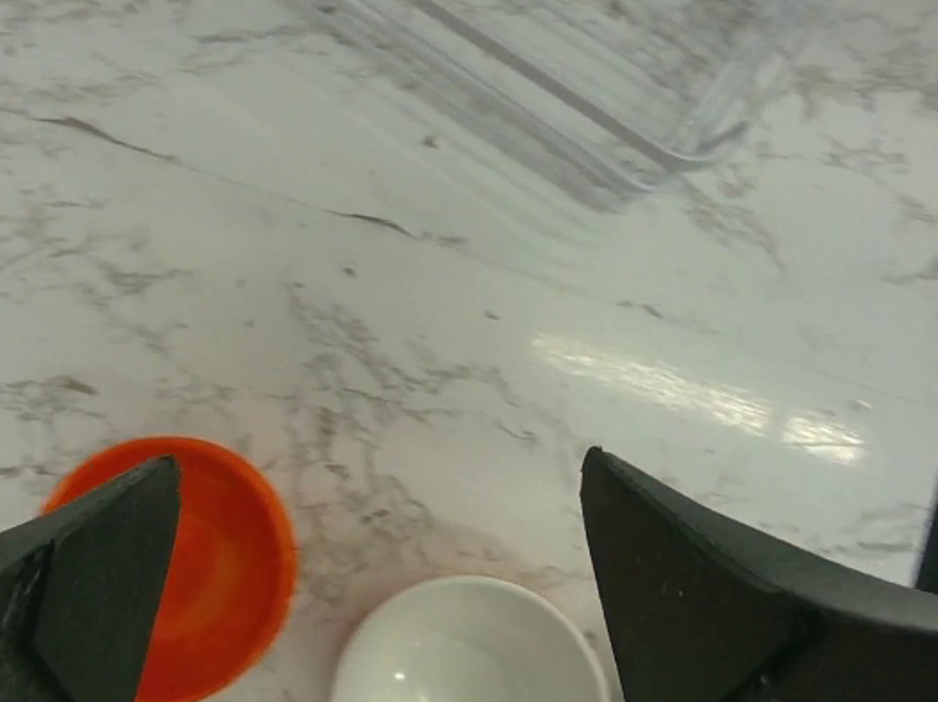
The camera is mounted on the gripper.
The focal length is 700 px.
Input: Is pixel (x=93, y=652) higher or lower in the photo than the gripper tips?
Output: lower
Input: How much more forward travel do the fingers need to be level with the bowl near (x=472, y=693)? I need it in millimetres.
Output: 19 millimetres
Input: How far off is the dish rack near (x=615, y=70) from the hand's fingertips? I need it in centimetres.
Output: 32.6 centimetres
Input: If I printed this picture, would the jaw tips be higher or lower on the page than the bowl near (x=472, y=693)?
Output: higher
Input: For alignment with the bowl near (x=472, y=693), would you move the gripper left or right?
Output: right
